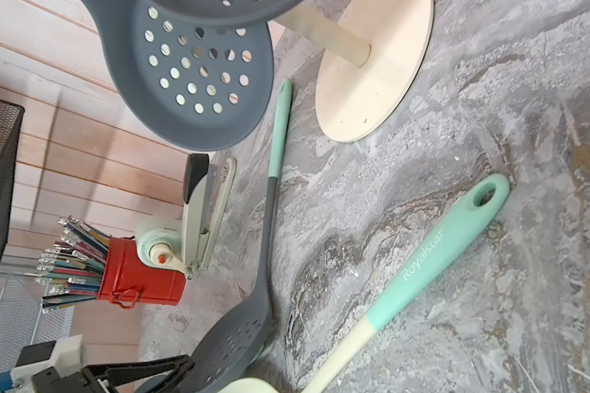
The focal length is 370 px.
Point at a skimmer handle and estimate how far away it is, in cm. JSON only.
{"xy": [478, 205], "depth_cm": 19.5}
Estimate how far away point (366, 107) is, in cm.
29.4
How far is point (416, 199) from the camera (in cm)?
23.6
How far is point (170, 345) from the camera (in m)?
0.613
